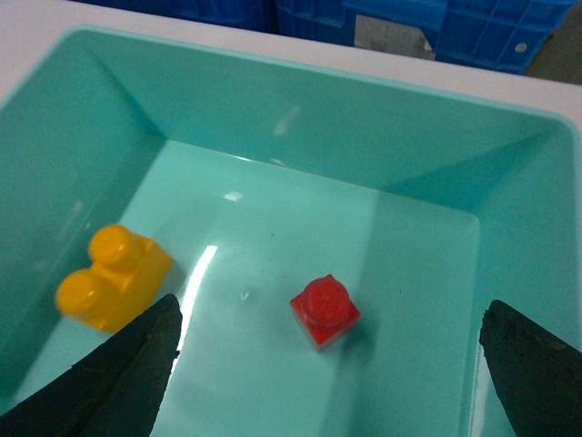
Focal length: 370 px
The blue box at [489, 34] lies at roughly 368 mm from the camera.
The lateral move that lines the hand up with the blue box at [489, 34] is 183 mm right.
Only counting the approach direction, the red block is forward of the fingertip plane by 69 mm.
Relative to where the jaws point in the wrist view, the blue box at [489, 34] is 56 mm up.
